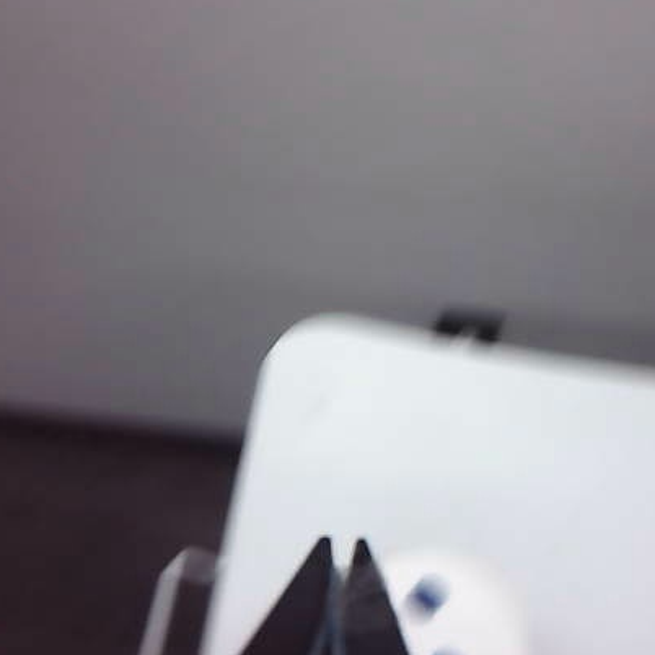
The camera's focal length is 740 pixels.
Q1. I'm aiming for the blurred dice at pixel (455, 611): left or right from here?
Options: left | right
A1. right

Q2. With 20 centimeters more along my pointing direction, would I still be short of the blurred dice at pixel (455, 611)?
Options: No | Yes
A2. No

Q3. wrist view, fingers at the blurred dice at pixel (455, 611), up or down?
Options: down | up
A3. down

